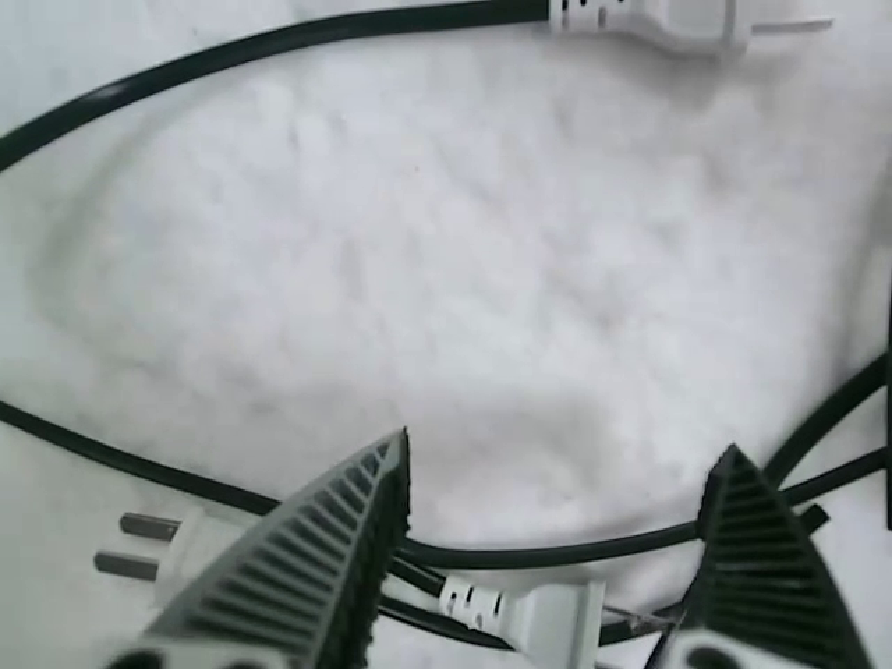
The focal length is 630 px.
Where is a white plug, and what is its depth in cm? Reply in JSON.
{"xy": [683, 27], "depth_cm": 12.3}
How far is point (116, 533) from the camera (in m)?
0.165
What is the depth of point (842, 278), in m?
0.134
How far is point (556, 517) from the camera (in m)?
0.150
